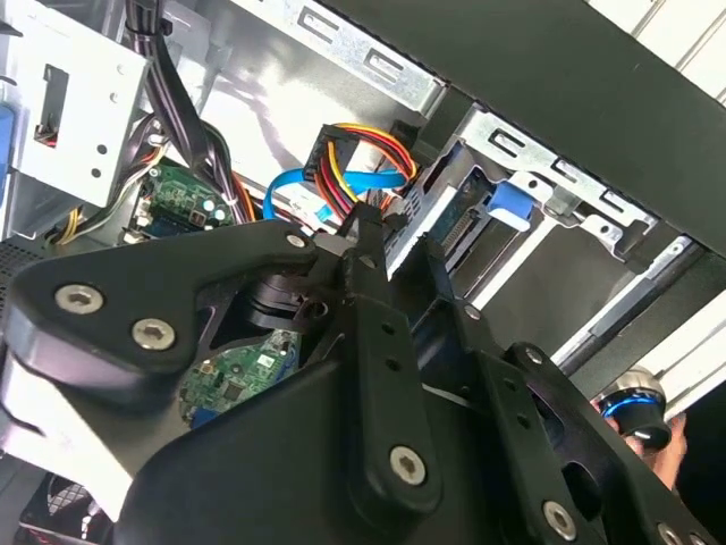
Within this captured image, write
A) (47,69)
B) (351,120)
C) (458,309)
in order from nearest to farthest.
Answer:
(458,309) < (47,69) < (351,120)

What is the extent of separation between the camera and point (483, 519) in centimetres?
6.9

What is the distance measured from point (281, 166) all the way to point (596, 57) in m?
0.237

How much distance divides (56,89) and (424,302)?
141 mm

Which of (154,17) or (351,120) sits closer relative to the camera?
(154,17)

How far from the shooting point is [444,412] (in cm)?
8.7

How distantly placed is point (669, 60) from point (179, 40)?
0.987 feet

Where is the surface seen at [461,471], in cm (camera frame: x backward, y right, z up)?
(-7.5, 1.7, -3.4)

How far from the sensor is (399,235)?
0.673 feet

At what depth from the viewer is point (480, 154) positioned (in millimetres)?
179

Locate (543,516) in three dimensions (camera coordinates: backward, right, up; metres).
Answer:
(-0.065, 0.027, -0.036)

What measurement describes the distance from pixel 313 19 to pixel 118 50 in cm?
6.6

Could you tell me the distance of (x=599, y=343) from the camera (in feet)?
0.608

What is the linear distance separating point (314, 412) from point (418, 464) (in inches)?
0.73

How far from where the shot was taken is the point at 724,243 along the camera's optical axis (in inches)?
6.16

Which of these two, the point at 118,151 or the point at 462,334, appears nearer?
the point at 462,334

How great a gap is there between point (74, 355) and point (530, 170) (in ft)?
0.490

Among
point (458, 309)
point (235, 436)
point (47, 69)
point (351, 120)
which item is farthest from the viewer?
point (351, 120)

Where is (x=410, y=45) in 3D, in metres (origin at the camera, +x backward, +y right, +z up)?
(-0.128, 0.014, 0.064)

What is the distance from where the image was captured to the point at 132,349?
0.206 feet

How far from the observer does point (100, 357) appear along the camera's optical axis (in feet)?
0.199

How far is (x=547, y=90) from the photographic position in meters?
0.133

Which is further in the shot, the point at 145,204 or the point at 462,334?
the point at 145,204
